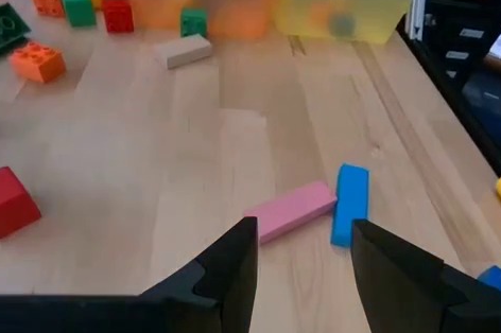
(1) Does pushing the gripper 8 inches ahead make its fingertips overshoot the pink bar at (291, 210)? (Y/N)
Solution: Y
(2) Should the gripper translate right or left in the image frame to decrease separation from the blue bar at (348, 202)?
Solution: right
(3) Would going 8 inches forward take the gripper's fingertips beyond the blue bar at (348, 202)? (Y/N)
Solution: Y
